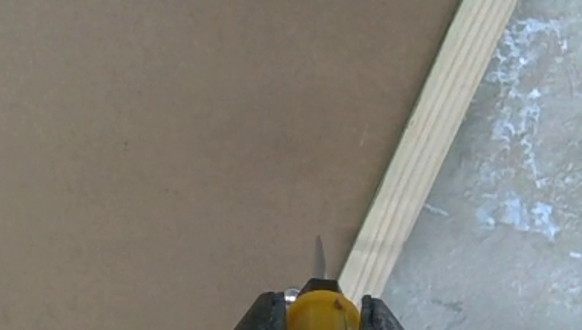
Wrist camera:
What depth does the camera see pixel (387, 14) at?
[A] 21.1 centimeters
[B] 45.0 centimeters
[A]
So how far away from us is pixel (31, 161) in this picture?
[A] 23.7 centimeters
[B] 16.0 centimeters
[A]
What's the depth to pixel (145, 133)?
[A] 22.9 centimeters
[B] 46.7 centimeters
[A]
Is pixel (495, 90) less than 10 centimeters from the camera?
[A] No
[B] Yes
[A]
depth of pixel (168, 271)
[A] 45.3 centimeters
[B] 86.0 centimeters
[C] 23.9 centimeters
[C]
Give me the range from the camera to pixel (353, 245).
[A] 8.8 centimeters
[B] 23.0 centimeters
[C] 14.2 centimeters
[B]
